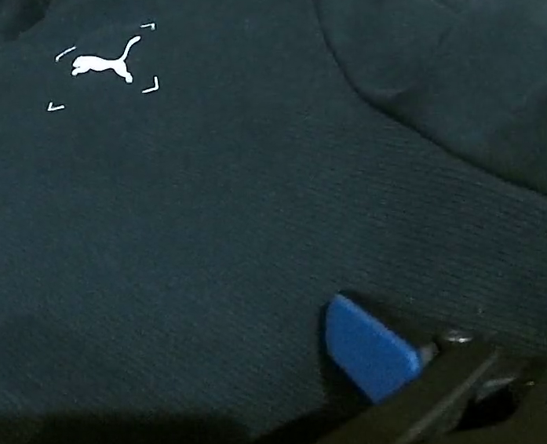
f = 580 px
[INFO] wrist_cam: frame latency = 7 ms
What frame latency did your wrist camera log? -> 7 ms
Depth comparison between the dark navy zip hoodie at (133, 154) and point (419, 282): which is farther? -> dark navy zip hoodie at (133, 154)
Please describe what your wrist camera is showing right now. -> A dark piece of clothing fills almost the whole view, with a small white leaping cat printed at the upper left inside corner marks. A curved seam runs across the upper right of the fabric. Part of a gripper with a blue tip reaches in from the lower right.
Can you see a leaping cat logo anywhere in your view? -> Yes, there is one.
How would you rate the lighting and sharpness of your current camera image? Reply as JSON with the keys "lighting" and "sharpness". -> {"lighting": "dim", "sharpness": "slightly soft"}
